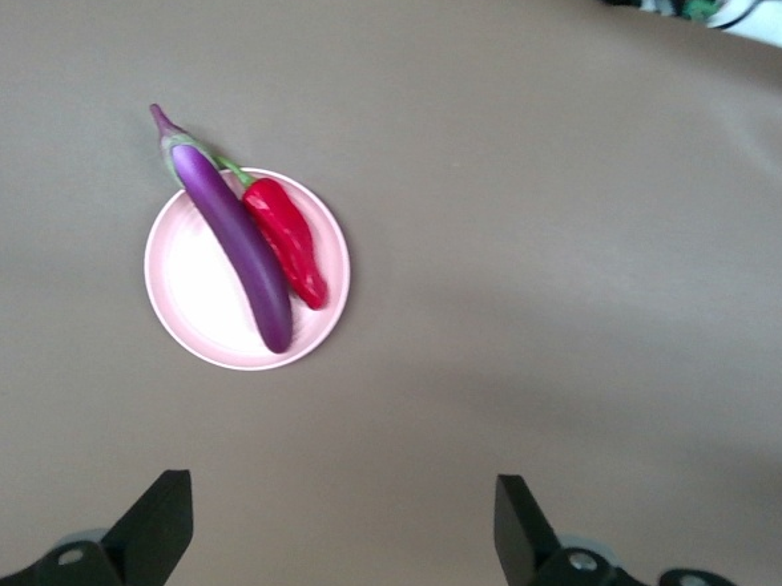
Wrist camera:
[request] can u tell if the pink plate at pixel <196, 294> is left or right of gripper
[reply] left
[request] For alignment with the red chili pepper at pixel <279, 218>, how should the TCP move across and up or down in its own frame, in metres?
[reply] left 0.08, then up 0.12
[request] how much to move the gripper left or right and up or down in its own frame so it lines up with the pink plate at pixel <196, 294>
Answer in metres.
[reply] left 0.17, then up 0.05
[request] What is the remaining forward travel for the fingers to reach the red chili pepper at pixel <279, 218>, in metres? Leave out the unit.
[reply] 0.33
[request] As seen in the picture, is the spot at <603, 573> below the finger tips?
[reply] yes
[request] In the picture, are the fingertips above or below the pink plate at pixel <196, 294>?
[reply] below
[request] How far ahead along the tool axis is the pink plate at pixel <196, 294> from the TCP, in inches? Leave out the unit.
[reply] 14
